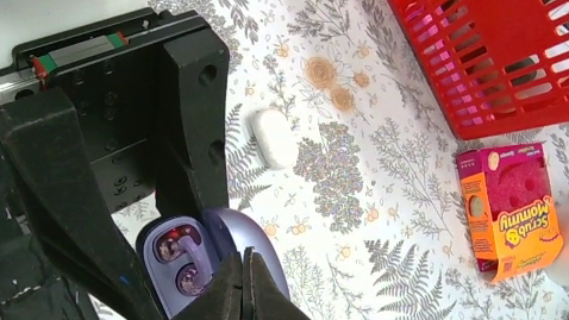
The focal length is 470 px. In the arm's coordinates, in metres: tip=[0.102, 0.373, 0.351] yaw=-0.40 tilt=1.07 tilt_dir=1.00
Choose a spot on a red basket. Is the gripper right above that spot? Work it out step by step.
Red basket: pixel (516, 30)
Going straight down, the gripper lands at: (149, 276)
Offset right in the image ~ 0.329 m
Offset up in the image ~ 0.237 m
Image right, in the arm's axes = (cos(yaw), sin(yaw)) = (cos(-0.40), sin(-0.40)) = (0.921, -0.389)
Image up, in the arm's axes = (-sin(yaw), cos(yaw)) = (0.389, 0.921)
Move = offset right * image right + offset up * image up = 0.329 * (0.921, -0.389) + 0.237 * (0.389, 0.921) = (0.395, 0.090) m
Goal = tip + move = (0.102, 0.373) + (0.395, 0.090) = (0.497, 0.463) m
Distance to move = sqrt(0.395**2 + 0.090**2) = 0.405 m
Lined up (within 0.02 m)? 0.405 >= 0.02, so no
